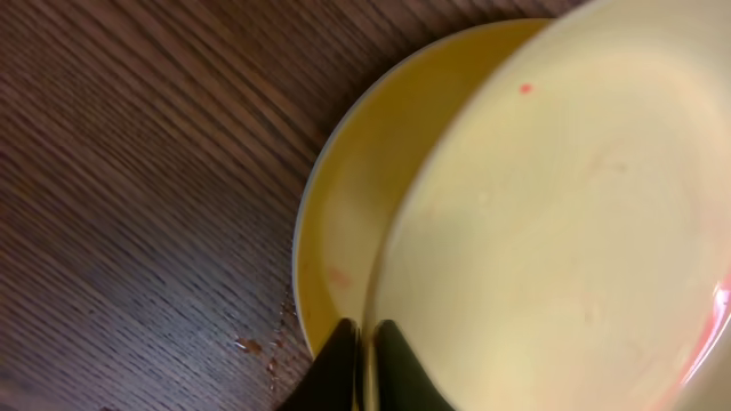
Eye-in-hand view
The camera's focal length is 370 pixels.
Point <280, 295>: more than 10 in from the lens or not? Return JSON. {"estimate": false}
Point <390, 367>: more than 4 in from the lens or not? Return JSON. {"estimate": false}
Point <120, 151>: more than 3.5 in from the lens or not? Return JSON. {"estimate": true}
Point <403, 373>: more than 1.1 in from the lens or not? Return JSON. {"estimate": true}
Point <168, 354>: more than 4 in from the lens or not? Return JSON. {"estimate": true}
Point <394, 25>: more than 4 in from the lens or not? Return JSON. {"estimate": true}
